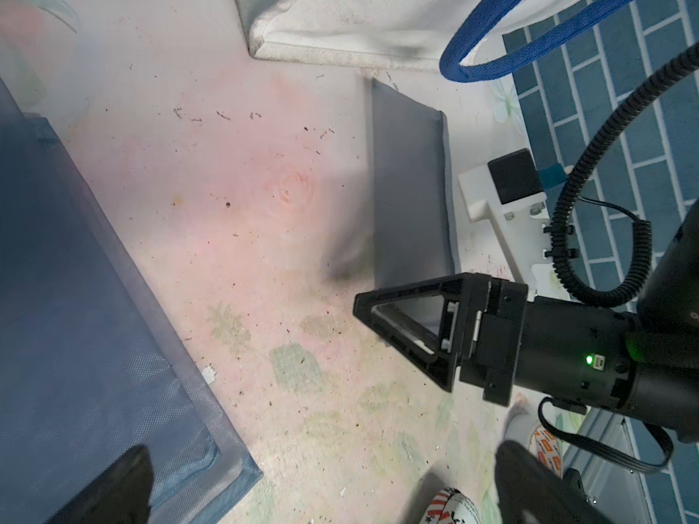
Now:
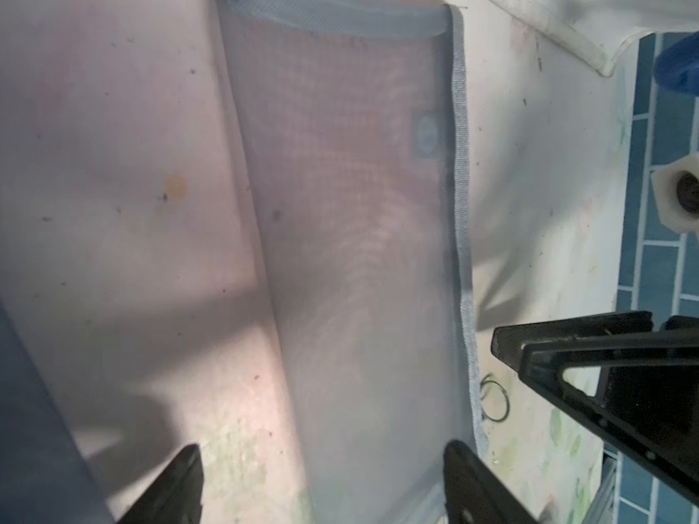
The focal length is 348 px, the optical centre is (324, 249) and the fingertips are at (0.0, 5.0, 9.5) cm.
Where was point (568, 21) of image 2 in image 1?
[411, 55]
